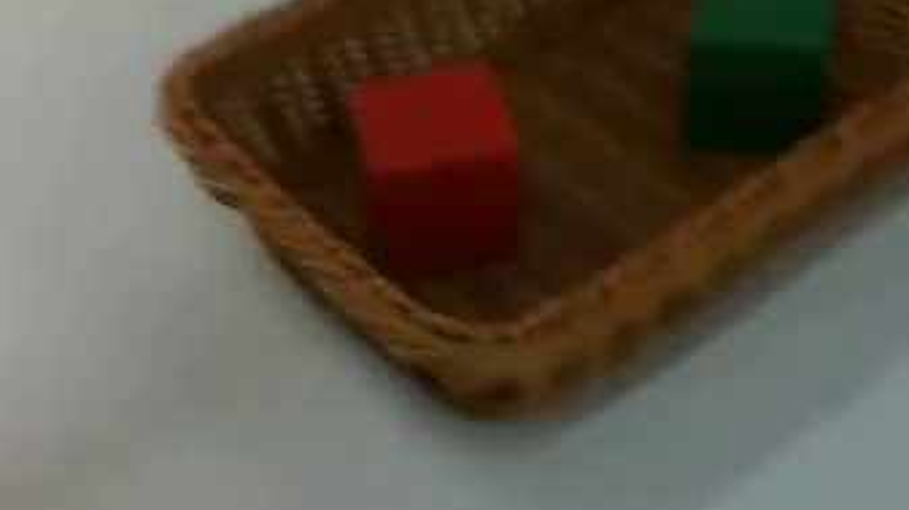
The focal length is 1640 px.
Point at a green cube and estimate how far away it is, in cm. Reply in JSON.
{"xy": [767, 14], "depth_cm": 57.8}
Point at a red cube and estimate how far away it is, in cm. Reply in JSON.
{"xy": [438, 136], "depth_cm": 54.1}
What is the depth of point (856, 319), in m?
0.563
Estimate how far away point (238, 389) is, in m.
0.551
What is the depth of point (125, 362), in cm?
56.2
